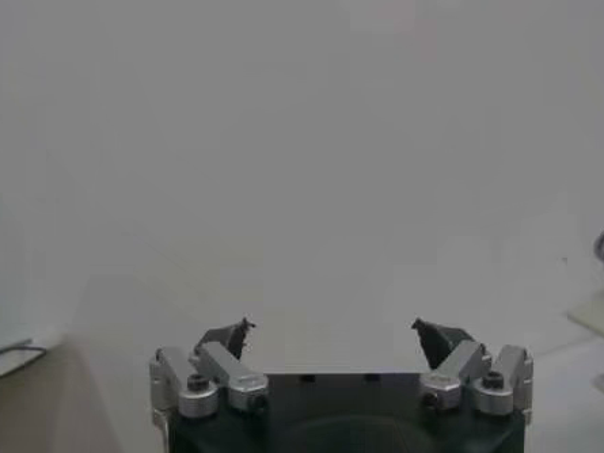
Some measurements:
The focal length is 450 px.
Q: At what distance from the camera does point (570, 332) appear in inches? A rough figure will do.
A: 27 inches
Q: Not the pixel distance, the real one: how far is point (570, 332) from point (496, 120) in inches? A rough figure will do.
A: 14 inches
Q: What's the camera's distance to point (492, 166) in inches? A rough figure will do.
A: 26 inches
Q: For this image, determine the depth of point (395, 105). I need it in inches. A rough figure will do.
A: 25 inches
Q: Next, the distance between point (372, 22) and point (88, 185). I need it in inches. A rough figure will do.
A: 18 inches
Q: How much distance lies between point (492, 166) and point (395, 105), point to point in inches? A rough figure will do.
A: 7 inches
Q: What distance separates point (372, 22) from the camera in inches? A rough figure will do.
A: 25 inches
